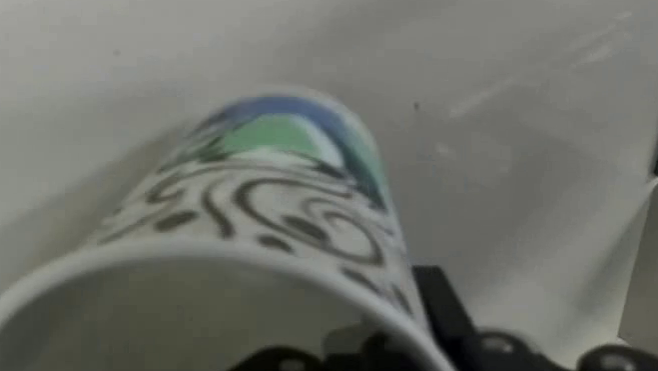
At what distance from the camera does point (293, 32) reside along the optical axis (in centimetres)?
22.6

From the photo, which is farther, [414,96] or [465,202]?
[465,202]

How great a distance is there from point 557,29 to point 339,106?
0.440 feet

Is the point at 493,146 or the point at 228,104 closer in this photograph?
the point at 228,104

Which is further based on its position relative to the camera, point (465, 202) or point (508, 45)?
point (465, 202)

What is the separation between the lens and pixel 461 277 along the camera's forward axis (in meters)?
0.38

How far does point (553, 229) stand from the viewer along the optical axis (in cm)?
42.3

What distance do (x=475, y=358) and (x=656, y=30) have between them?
1.046 ft

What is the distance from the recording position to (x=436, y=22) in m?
0.27

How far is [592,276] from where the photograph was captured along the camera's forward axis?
501 millimetres

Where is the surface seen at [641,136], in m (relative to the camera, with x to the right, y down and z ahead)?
(0.180, -0.028, 0.441)

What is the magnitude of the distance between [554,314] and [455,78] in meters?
0.25

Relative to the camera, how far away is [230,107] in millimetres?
210

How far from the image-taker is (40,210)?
0.19m

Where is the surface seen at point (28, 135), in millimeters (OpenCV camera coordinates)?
(-77, -13, 183)

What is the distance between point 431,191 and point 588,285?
0.23 m

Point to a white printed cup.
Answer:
(273, 191)

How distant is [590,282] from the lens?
19.85 inches
